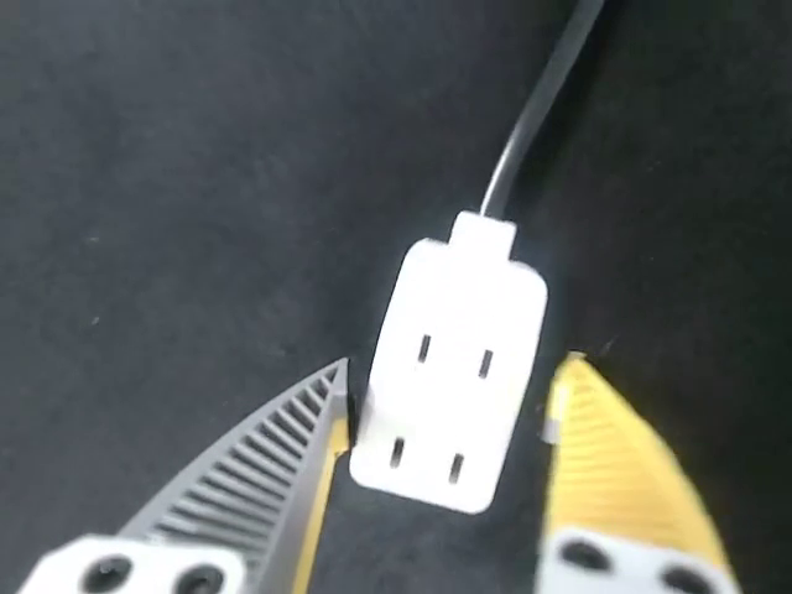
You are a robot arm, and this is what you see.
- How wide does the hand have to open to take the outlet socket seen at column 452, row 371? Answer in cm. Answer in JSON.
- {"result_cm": 3}
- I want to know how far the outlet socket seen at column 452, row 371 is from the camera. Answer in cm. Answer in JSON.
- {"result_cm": 11}
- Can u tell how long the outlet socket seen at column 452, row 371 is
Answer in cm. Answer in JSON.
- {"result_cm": 6}
